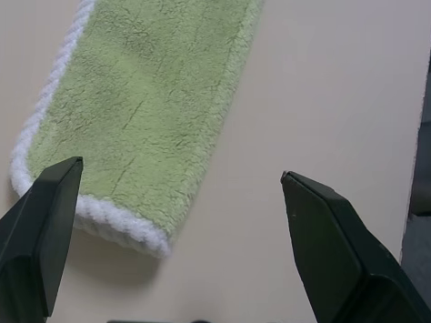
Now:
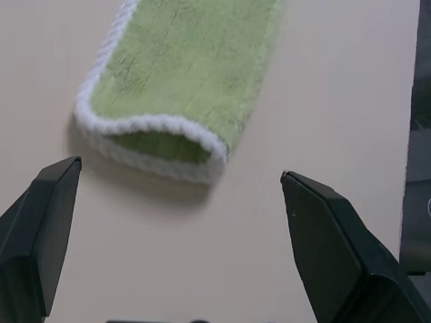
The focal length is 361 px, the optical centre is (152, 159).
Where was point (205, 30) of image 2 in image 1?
[158, 62]
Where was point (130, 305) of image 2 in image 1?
out of view
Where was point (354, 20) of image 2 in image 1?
[334, 43]
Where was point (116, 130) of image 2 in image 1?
hidden
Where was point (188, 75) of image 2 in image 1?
[133, 125]
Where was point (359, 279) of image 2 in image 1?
on the gripper
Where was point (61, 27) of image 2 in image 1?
[2, 52]
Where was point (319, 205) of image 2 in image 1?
on the gripper
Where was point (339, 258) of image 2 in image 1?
on the gripper
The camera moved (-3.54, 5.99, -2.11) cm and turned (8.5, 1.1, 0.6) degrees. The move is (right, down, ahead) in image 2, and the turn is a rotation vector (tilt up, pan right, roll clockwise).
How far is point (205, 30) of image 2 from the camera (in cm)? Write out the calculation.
In image 1: (158, 62)
Lens distortion: small
With the camera's turn undone = (158, 62) rotated by (-8.5, -1.1, -0.6) degrees = (150, 118)
Disparity in y = 118 − 30 = 88 px
Pixels from centre = 118 − 159 = -41 px
Depth = (focal length × move down − pixels from centre × move ahead) ÷ disparity = (361 × 5.99 − (-41) × (-2.11)) ÷ 88 = (2162.39 − 86.51) ÷ 88 = 2075.88 ÷ 88 = 23.6 cm
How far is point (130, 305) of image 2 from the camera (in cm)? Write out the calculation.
In image 1: out of view, so can't triangulate
Depth ≈ 18.0 cm
